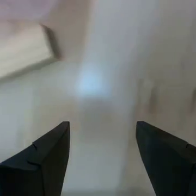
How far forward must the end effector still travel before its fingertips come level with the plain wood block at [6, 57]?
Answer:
1.6 in
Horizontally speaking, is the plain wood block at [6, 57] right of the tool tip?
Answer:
No
